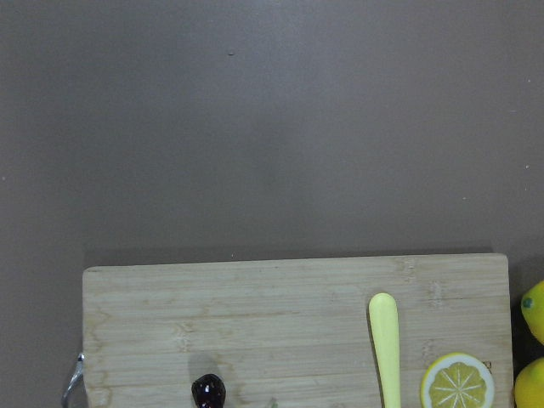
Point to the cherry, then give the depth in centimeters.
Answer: x=209, y=391, 27 cm
